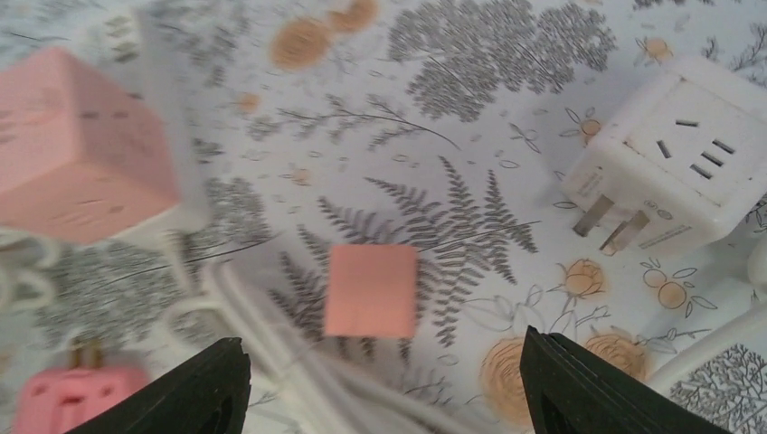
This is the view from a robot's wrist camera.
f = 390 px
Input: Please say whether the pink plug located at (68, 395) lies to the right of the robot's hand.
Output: no
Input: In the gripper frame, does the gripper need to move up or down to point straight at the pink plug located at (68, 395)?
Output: down
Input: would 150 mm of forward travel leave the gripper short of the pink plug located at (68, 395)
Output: no
